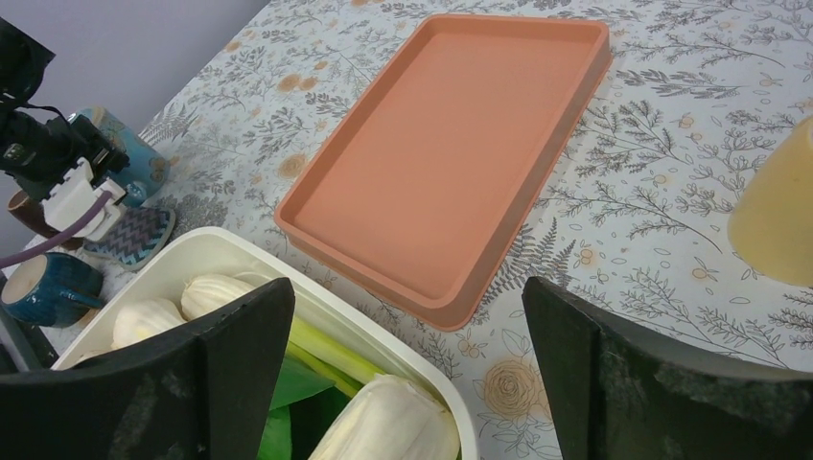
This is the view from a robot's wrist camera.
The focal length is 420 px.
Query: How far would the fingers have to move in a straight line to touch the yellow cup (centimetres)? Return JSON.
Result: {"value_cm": 25.5}
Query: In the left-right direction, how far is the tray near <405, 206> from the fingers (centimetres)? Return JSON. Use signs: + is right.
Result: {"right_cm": -0.5}
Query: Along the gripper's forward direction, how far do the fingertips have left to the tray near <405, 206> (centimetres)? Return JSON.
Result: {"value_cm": 20.1}
